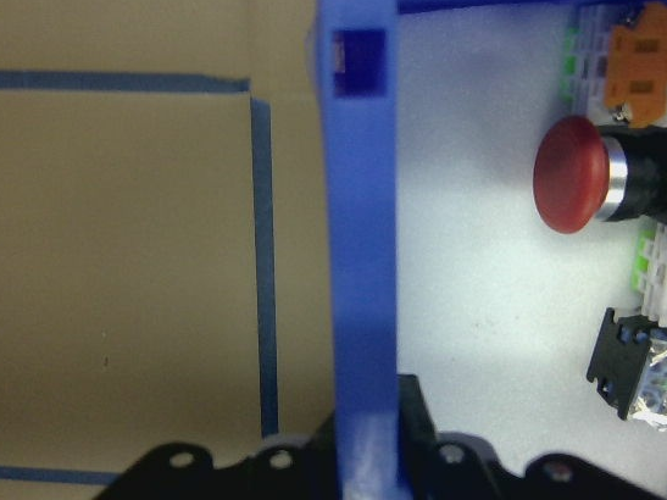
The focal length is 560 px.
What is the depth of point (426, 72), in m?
0.271
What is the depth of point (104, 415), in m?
0.339
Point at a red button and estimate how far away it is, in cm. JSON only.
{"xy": [572, 159], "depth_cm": 25.0}
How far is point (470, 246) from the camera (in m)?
0.296
